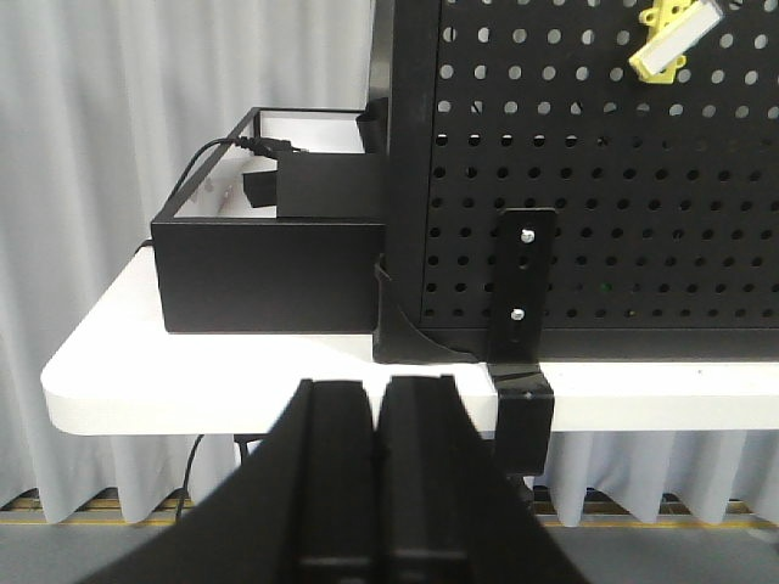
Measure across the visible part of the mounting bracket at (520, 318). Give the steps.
Physical span ≈ 14.8 cm
Edges: (519, 475), (521, 209)
Span in pixels = sqrt((521 - 519)^2 + (475 - 209)^2) = 266 px
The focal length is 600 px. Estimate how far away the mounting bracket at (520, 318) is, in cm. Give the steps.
Depth = focal length * physical span / span in pixels = 600 * 14.8 / 266 = 33.4 cm
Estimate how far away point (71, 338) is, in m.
0.361
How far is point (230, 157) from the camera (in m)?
0.522
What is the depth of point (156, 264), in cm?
34.8
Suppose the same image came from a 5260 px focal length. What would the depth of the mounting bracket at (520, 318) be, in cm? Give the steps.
Depth = focal length * physical span / span in pixels = 5260 * 14.8 / 266 = 292.7 cm
